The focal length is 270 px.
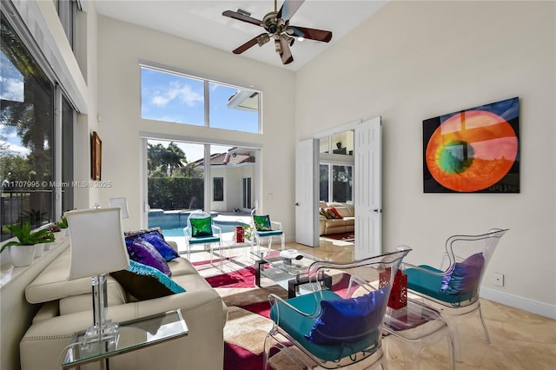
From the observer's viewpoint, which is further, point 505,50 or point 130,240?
point 505,50

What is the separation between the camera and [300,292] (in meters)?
2.80

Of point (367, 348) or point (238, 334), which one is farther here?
point (238, 334)

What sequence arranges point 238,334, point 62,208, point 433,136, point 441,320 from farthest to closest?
point 433,136
point 62,208
point 238,334
point 441,320

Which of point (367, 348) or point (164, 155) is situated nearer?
point (367, 348)

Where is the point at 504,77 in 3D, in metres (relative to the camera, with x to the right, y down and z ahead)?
(2.43, -1.15, 2.86)

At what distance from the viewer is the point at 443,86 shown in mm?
3420

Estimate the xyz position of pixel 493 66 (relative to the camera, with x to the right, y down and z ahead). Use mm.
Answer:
(2387, -1316, 2955)

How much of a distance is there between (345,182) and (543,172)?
6.20m

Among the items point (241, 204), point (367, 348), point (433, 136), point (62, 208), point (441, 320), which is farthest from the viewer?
point (241, 204)

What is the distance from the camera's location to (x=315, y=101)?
571 centimetres

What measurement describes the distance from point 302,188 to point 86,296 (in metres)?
4.74

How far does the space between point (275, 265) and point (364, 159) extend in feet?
7.62

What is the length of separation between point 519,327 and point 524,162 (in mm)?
1566

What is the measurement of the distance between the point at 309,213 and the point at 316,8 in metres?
3.70

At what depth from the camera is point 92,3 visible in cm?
362

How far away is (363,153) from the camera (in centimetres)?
438

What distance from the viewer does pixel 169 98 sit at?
4988 millimetres

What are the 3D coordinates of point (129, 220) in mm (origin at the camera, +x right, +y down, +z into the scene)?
(-2543, 604, 4570)

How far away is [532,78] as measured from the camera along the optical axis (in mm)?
2668

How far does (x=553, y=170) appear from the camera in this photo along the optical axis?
8.22 ft

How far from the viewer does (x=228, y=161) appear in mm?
5668

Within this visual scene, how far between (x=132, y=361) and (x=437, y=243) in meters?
3.53
